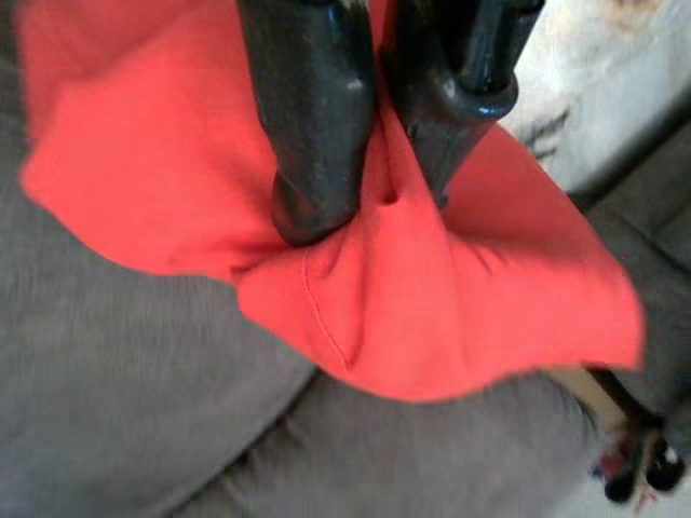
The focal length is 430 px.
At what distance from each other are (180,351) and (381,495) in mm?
179

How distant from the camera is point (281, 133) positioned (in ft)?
0.20

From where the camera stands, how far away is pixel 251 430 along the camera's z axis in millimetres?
354

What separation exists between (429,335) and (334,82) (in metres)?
0.05

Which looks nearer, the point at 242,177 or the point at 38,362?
the point at 242,177

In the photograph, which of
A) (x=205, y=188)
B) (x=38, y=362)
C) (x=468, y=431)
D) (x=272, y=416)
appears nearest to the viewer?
(x=205, y=188)

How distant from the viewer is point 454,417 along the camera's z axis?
0.29m

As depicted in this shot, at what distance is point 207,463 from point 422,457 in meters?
0.19

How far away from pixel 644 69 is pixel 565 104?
6.79 inches

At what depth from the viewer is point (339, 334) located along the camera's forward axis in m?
0.09

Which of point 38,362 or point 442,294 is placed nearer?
point 442,294

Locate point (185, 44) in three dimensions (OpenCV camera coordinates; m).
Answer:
(-0.033, -0.043, 0.085)

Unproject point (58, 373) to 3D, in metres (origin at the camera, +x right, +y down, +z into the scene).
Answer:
(-0.160, 0.064, 0.234)

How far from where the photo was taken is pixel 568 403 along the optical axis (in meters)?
0.34

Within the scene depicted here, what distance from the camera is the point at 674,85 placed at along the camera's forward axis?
877mm

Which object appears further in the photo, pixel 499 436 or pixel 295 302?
pixel 499 436

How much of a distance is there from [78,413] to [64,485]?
80 millimetres

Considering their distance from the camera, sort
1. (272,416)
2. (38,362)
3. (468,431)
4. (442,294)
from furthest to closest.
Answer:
(272,416)
(468,431)
(38,362)
(442,294)

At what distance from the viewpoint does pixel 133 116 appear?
0.306 ft

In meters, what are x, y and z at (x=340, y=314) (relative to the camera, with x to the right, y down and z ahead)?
(-0.002, 0.011, 0.082)

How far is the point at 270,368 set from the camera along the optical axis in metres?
0.32

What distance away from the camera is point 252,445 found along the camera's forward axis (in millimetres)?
376

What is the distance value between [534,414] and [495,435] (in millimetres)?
38
